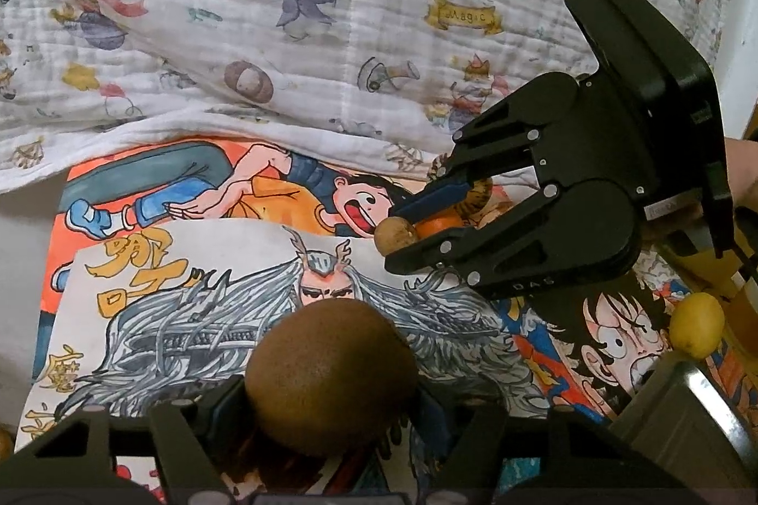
Of the white printed cloth at (52,39) and the large brown kiwi at (331,376), the one in front from the camera's view is the large brown kiwi.
The real-world width of the large brown kiwi at (331,376) is close to 59 mm.
